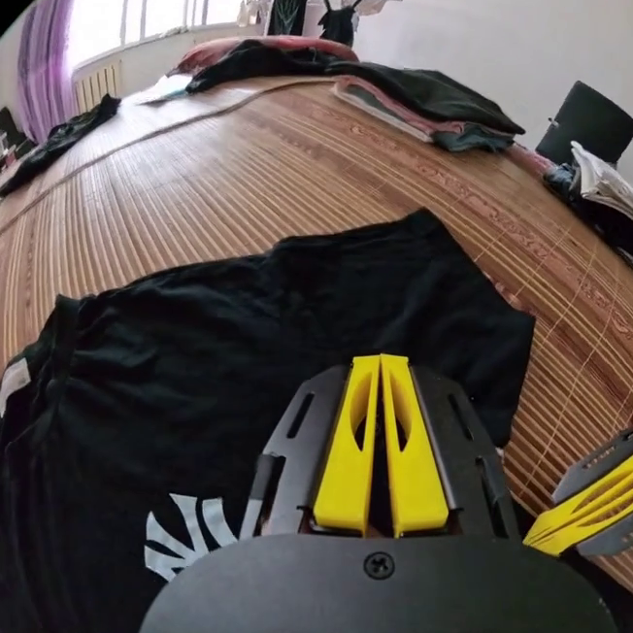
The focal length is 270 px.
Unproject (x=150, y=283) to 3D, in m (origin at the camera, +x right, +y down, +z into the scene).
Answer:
(-0.189, -0.042, 0.290)

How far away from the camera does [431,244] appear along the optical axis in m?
0.358

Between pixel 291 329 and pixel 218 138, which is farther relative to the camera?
pixel 218 138

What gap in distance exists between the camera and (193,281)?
0.295 meters

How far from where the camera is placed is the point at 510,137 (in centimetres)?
62.8

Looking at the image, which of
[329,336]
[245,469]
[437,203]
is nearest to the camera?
[245,469]

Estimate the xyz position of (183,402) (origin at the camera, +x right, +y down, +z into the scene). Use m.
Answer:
(-0.120, 0.069, 0.223)

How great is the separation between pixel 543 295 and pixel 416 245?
0.196 m

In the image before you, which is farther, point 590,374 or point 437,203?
point 437,203

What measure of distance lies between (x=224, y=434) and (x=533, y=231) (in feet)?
1.692

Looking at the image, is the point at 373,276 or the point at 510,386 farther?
the point at 373,276

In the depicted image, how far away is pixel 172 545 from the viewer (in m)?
0.146

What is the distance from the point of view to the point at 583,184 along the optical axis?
0.412 meters

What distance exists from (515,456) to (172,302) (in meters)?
0.385

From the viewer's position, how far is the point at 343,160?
0.463 meters

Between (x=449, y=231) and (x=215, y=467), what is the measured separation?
40.6cm

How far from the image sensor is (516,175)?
52.5cm

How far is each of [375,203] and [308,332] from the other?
0.253 m

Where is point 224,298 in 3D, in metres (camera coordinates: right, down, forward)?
(-0.095, -0.020, 0.283)

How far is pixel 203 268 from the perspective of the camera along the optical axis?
30.6cm

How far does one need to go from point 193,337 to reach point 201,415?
7.7 centimetres

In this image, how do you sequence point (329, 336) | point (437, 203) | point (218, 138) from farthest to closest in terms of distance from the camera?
1. point (218, 138)
2. point (437, 203)
3. point (329, 336)

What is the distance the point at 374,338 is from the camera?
271mm
